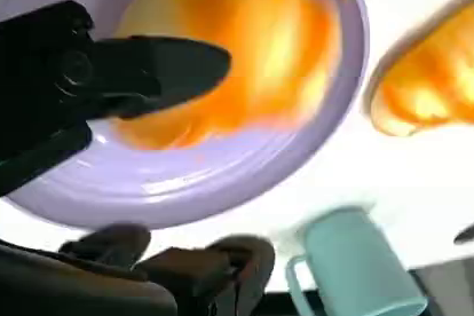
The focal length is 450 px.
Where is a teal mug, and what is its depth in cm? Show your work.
Pixel: (371, 295)
Edges: (298, 313), (392, 250)
Size in pixels = sqrt((392 - 298)^2 + (313 - 250)^2) = 113 px
Real size ≈ 9.3 cm
Distance = focal length * real size / size in pixels = 450 * 9.3 / 113 = 37.0 cm
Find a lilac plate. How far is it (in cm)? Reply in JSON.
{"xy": [111, 183], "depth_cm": 26.3}
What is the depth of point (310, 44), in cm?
18.7
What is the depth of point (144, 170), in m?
0.27
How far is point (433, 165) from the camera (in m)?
0.37
